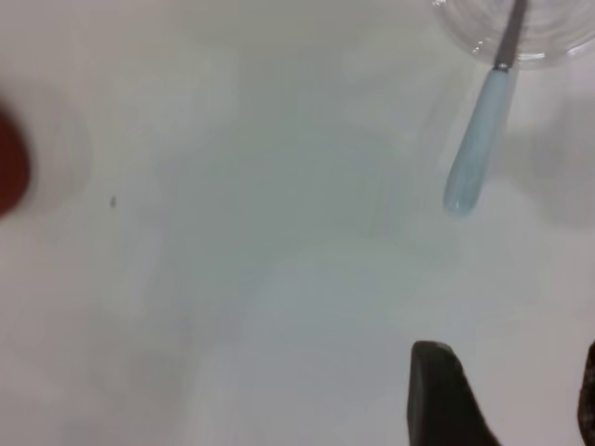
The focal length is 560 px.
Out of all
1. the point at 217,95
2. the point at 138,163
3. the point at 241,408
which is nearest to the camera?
the point at 217,95

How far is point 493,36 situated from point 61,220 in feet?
0.948

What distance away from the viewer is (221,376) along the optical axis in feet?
1.246

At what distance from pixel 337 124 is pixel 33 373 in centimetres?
32.6

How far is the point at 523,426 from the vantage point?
1.025 ft

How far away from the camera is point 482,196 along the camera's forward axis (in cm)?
27.6

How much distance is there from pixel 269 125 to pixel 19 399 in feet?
1.089

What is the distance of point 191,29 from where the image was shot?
30.0cm

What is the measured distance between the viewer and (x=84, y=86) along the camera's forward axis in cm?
33.9

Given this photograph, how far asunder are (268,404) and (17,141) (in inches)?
9.32

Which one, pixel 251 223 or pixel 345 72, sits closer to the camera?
pixel 345 72

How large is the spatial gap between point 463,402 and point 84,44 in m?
0.307

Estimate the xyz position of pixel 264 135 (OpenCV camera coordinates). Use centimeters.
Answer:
(-1.6, -5.1, 30.7)

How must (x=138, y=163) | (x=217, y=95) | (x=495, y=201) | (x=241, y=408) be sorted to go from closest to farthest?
1. (x=495, y=201)
2. (x=217, y=95)
3. (x=138, y=163)
4. (x=241, y=408)

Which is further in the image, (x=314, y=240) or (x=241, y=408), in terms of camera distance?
(x=241, y=408)

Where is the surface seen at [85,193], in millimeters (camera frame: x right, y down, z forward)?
(-134, -23, 368)

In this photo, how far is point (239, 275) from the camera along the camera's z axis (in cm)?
34.6

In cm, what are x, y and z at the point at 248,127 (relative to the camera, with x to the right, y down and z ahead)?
(-2.4, -5.5, 30.9)

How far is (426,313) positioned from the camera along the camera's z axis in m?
0.310

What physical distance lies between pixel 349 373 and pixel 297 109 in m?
0.160

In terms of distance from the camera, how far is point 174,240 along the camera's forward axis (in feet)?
1.165

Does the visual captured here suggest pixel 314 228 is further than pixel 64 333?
No

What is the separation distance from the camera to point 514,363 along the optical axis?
30.1cm
